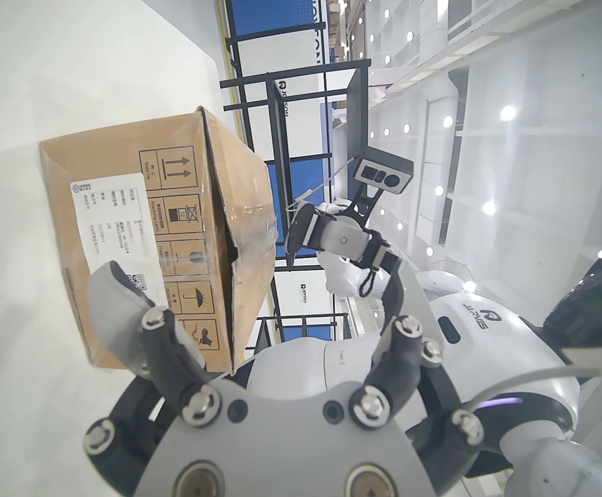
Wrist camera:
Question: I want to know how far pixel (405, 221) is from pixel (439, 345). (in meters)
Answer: Around 7.124m.

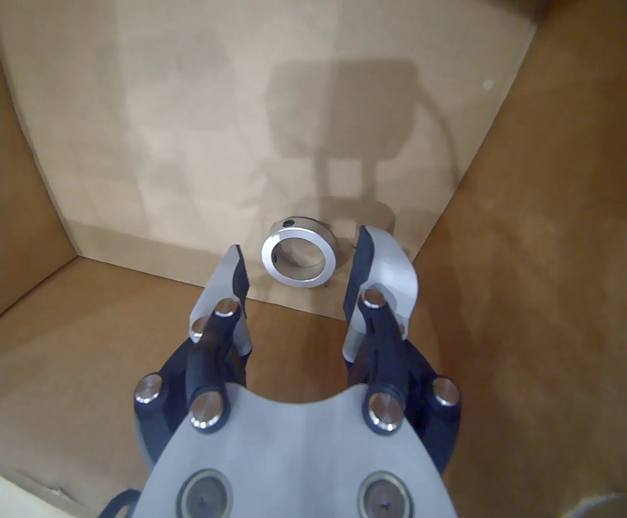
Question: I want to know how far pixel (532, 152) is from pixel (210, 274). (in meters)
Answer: Around 0.209m.

